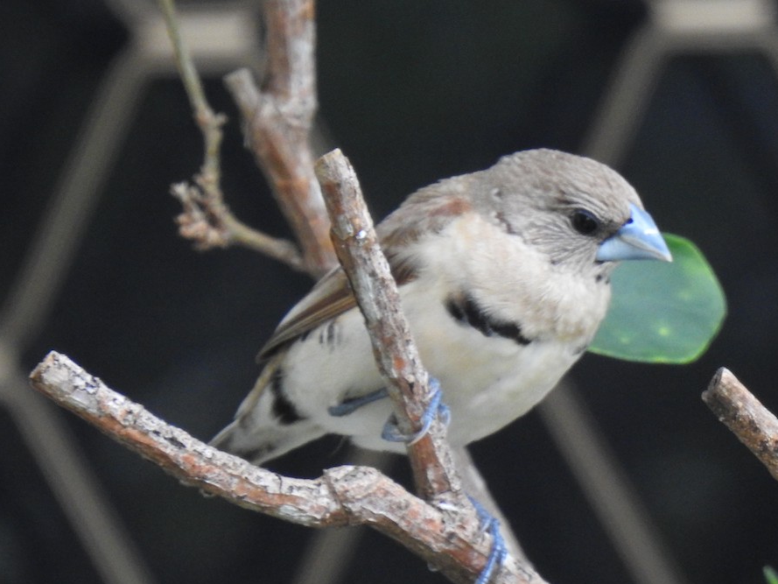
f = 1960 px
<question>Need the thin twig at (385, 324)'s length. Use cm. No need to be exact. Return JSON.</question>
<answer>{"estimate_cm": 6}</answer>
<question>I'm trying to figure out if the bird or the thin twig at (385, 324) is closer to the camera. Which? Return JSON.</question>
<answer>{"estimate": "thin twig"}</answer>
